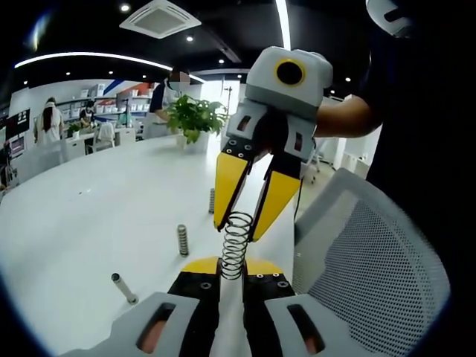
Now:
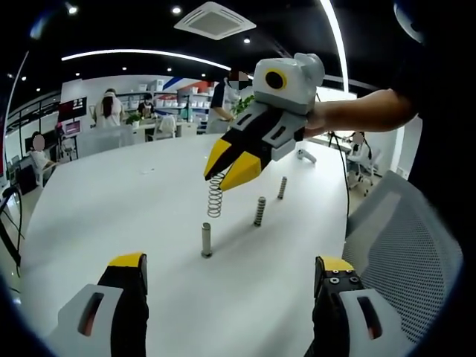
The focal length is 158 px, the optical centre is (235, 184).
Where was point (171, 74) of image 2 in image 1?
[112, 77]
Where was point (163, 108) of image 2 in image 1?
[103, 114]
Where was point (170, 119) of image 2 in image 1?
[108, 126]
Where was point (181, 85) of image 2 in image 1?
[121, 89]
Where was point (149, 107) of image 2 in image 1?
[89, 115]
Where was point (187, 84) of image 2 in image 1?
[127, 87]
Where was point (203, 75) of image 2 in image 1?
[144, 77]
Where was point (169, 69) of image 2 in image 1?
[110, 72]
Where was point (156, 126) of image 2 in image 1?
[95, 135]
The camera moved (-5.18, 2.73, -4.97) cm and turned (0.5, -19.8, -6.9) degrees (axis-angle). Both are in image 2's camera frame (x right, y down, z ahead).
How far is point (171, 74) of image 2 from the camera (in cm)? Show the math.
Same point in image 1: (112, 77)
Lens distortion: too large to triangulate
Depth by eye ~ 391.0 cm
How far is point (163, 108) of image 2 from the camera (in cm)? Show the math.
Same point in image 1: (103, 114)
Lens distortion: too large to triangulate
Depth by eye ~ 416.8 cm
